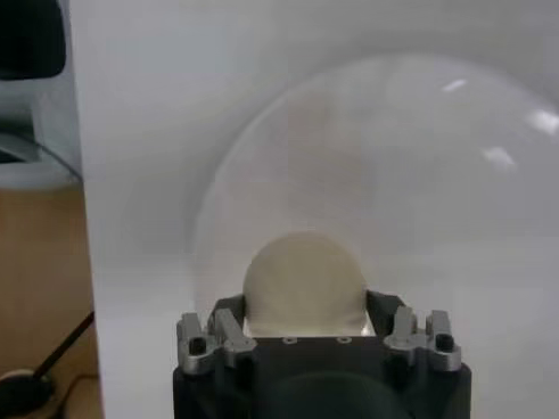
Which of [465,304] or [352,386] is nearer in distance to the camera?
[352,386]

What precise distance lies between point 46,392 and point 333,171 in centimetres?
113.7

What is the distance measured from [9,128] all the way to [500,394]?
3.195ft

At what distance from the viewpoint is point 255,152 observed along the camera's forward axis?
0.894ft

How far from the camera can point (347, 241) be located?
28.5 cm

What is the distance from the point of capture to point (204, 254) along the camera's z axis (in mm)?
273

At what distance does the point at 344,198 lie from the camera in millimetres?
283

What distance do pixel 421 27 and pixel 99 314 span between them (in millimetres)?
332

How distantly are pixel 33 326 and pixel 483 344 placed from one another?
114.0cm

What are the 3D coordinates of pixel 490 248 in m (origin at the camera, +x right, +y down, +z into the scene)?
(0.163, 0.030, 0.283)

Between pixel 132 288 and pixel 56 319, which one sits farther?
pixel 56 319

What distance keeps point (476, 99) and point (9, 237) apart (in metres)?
1.166

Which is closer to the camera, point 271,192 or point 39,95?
point 271,192

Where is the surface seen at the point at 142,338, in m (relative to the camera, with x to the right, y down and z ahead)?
(-0.106, 0.100, 0.292)

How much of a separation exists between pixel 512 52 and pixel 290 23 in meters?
0.173

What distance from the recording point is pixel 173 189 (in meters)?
0.290

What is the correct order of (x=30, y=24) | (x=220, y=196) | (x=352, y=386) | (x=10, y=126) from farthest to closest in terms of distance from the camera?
(x=10, y=126) > (x=30, y=24) > (x=220, y=196) > (x=352, y=386)

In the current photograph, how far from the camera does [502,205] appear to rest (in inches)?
11.07

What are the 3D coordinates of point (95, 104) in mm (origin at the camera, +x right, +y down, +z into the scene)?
(-140, -80, 289)

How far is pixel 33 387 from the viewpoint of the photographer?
0.995 metres

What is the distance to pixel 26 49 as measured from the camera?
2.399ft

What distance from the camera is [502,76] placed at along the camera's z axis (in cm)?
28.4

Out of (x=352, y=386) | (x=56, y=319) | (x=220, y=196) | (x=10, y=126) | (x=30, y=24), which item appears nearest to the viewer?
(x=352, y=386)
